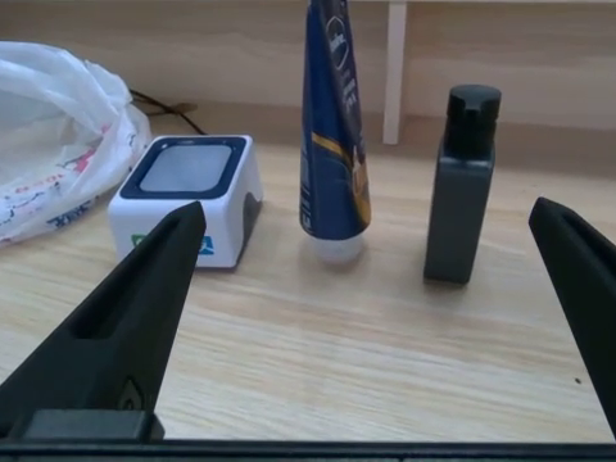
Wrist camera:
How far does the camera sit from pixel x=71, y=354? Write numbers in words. seventy-four millimetres
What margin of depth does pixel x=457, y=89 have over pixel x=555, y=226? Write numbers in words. one hundred forty-five millimetres
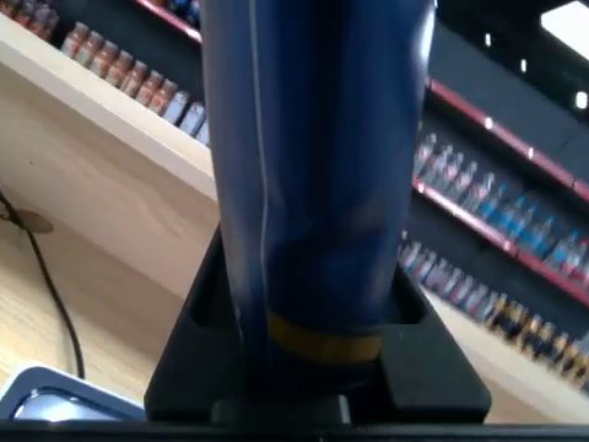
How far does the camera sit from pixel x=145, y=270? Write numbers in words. four hundred ninety millimetres
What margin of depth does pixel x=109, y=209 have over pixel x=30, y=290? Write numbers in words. one hundred twenty-seven millimetres
